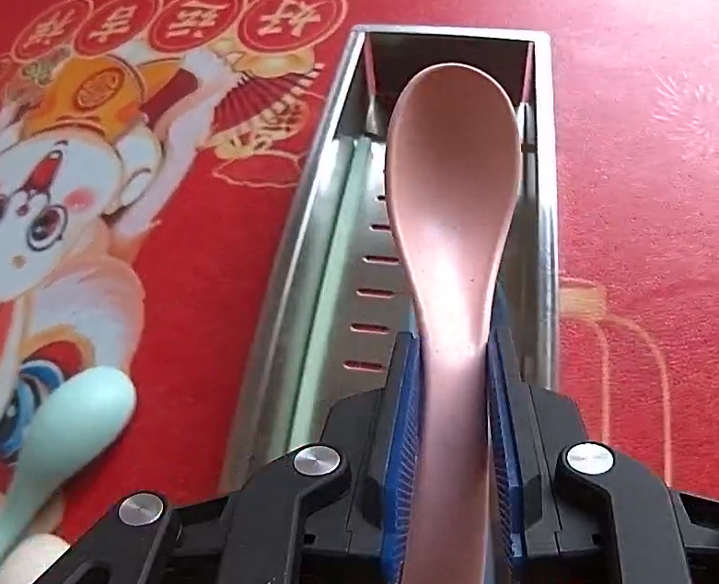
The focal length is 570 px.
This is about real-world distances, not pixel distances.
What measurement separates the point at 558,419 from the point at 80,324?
0.732 ft

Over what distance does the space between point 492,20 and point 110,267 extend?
261mm

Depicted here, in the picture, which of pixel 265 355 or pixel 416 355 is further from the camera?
pixel 265 355

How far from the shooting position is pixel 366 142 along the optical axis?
0.269 meters

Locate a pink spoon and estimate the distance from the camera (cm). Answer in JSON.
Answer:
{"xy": [454, 177], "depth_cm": 14.5}

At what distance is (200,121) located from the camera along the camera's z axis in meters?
0.297

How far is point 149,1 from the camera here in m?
0.377

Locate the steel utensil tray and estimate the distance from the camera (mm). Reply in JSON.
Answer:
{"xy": [314, 251], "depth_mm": 219}

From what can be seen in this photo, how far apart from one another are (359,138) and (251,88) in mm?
83

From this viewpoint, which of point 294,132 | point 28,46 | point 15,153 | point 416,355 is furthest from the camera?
point 28,46

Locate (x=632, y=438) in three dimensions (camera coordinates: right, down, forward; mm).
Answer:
(98, 57, 189)

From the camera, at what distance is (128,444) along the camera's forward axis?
0.212 m

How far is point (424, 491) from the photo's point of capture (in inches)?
4.33

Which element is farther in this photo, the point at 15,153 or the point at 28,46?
the point at 28,46

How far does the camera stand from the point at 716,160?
243mm

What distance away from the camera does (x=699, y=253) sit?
22.0 cm

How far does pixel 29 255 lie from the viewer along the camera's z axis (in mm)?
267

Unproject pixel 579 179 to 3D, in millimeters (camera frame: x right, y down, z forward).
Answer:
(102, -51, 248)

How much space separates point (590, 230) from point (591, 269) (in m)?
0.020
